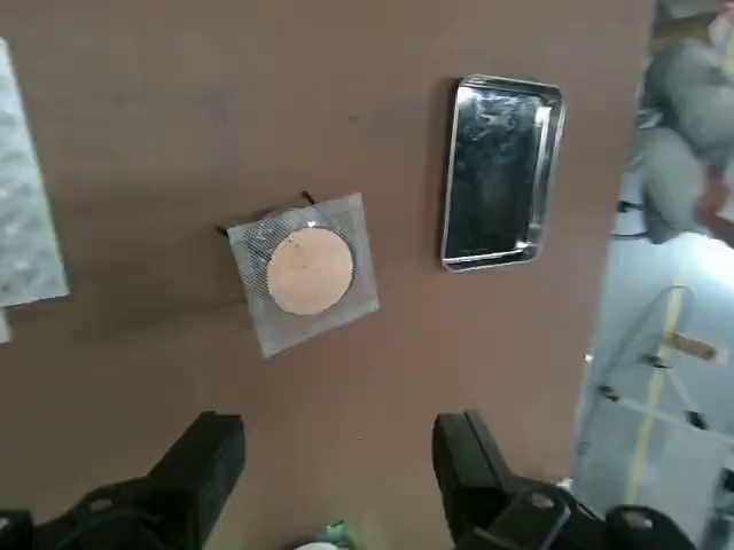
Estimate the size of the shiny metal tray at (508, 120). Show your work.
True span ~ 26.5 cm
Opposite edges: (493, 265), (512, 79)
Apparent span = sqrt((512 - 493)**2 + (265 - 79)**2) = 187 px
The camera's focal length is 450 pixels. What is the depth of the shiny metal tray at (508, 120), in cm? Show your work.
Distance = focal length * true span / apparent span = 450 * 26.5 / 187 = 63.8 cm
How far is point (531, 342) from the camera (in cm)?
80.8
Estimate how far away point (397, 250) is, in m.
0.601
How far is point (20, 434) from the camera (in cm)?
43.8
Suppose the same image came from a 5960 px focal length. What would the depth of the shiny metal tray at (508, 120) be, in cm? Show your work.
Distance = focal length * true span / apparent span = 5960 * 26.5 / 187 = 844.6 cm
